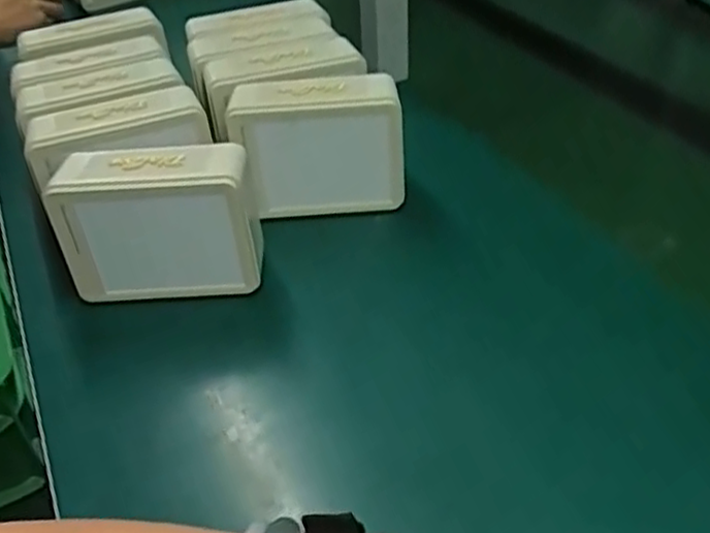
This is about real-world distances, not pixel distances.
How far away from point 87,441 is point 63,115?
0.917 feet

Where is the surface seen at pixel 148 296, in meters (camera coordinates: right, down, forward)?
(-0.157, 0.023, 0.560)

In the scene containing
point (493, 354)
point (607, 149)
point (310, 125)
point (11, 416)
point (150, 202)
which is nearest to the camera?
point (11, 416)

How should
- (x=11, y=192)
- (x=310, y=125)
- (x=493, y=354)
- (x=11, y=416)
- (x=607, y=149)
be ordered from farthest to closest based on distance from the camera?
(x=607, y=149)
(x=11, y=192)
(x=493, y=354)
(x=310, y=125)
(x=11, y=416)

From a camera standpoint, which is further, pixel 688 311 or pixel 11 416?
pixel 688 311

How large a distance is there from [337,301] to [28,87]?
299mm

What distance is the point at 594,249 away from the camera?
2.172ft

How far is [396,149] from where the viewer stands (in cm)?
57.9

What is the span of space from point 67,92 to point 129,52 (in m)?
0.092

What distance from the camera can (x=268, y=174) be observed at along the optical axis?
589 mm

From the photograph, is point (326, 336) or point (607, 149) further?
point (607, 149)

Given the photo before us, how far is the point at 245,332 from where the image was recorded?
0.579 m

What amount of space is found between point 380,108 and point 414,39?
23.8 centimetres

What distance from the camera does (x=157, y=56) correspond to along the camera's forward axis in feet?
2.164

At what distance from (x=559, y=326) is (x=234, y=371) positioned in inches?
11.21

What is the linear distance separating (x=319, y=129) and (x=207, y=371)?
21.3cm

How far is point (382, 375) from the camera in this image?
0.596m

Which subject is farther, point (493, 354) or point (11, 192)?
point (11, 192)

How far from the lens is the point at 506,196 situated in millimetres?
660

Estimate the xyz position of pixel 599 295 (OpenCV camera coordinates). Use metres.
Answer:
(0.217, 0.026, 0.653)

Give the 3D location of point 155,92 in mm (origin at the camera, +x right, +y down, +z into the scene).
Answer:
(-160, -140, 591)

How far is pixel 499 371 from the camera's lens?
0.640 metres

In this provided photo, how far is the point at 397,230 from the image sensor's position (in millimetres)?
609
